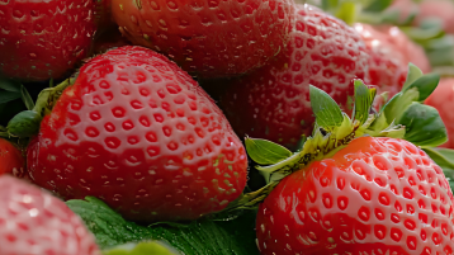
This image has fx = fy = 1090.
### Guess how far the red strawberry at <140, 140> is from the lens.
around 18.6 cm

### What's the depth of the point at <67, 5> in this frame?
around 19.5 cm

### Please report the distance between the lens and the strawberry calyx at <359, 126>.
around 20.2 cm

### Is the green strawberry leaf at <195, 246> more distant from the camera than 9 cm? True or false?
true

